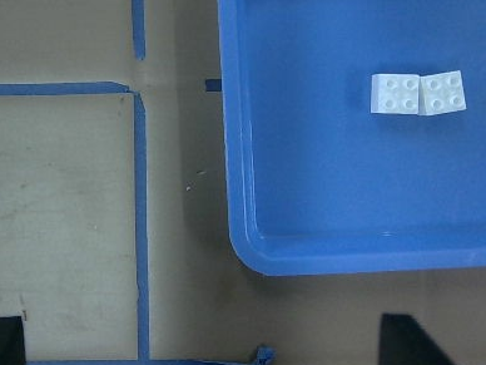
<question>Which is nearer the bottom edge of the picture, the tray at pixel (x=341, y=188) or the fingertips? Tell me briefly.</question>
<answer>The fingertips are closer to the bottom edge than the tray at pixel (x=341, y=188).</answer>
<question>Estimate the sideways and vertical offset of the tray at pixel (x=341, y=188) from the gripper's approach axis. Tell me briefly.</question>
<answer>It's 0.141 m to the right and 0.042 m down.</answer>
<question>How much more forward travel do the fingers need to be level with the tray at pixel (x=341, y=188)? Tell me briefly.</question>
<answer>0.328 m more.</answer>
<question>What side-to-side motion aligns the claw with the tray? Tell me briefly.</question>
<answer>It's 0.141 m to the right.</answer>
